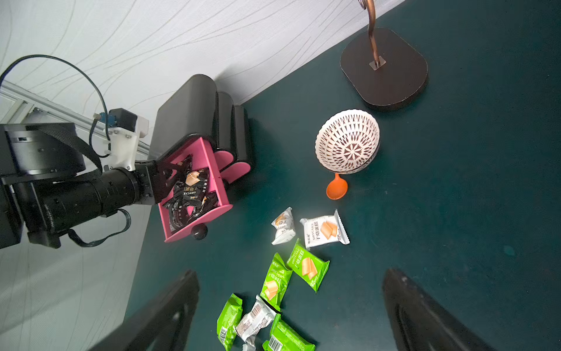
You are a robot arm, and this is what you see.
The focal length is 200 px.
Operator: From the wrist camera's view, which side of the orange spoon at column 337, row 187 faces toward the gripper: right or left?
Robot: left
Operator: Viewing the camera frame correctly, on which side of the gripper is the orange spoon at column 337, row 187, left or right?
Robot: right
